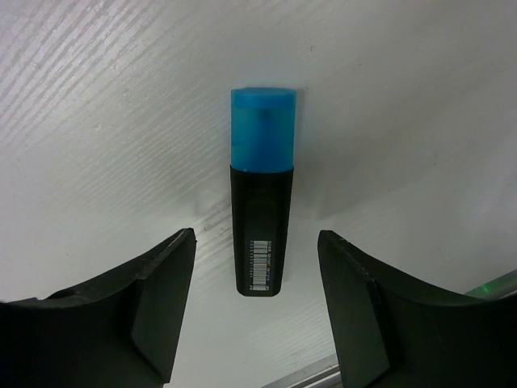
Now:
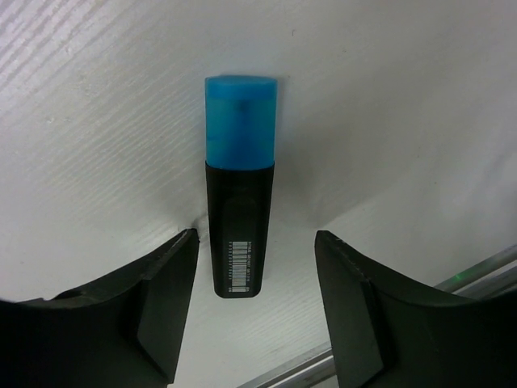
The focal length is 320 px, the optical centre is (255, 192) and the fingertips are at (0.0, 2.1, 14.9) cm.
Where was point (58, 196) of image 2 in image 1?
[101, 194]
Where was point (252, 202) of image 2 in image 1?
[272, 203]
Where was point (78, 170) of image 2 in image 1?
[119, 171]
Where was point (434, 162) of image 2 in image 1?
[451, 170]
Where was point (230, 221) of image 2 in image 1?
[251, 221]
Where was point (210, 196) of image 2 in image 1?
[234, 197]
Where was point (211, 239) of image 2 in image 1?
[234, 238]
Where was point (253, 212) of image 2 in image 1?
[273, 212]
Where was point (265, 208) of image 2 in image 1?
[284, 209]
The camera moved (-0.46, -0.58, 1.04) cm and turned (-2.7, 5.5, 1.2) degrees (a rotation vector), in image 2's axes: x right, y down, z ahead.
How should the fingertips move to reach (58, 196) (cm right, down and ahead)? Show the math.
Same point in image 1: (101, 194)
Lens distortion: small
Corrected for the turn = (101, 194) rotated by (2.7, -5.5, -1.2) degrees = (61, 182)
Shift in y = 182 - 196 = -14 px
Pixels from centre = 182 - 192 = -10 px
Depth = (focal length · move down - pixels from centre · move ahead) / shift = (320 · (-0.58) - (-10) · 1.04) / (-14) = (-185.6 - (-10.4)) / (-14) = -175.2 / (-14) = 12.5 cm
Right of the camera ≈ -7.8 cm
Down from the camera ≈ 0.1 cm
From the fingertips = (right, down, depth) - fingertips = (-7.8, 0.1, 12.5) - (0.0, 2.1, 14.9) = (-7.8, -2.0, -2.4) cm
Is that point where the fingertips would close? no
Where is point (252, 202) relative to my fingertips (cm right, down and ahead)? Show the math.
Same point in image 1: (272, 203)
Lens distortion: small
Corrected for the turn = (272, 203) rotated by (2.7, -5.5, -1.2) degrees = (241, 188)
Shift in y = 188 - 202 = -14 px
Pixels from centre = 188 - 192 = -4 px
Depth = (focal length · move down - pixels from centre · move ahead) / shift = (320 · (-0.58) - (-4) · 1.04) / (-14) = (-185.6 - (-4.16)) / (-14) = -181.44 / (-14) = 13.0 cm
Right of the camera = (x - centre x) · depth / focal length = (252 - 255) · 13.0 / 320 = -0.1 cm
Down from the camera = (y - centre y) · depth / focal length = (202 - 192) · 13.0 / 320 = 0.4 cm
From the fingertips = (right, down, depth) - fingertips = (-0.1, 0.4, 13.0) - (0.0, 2.1, 14.9) = (-0.1, -1.7, -1.9) cm
Is that point where the fingertips would close? no
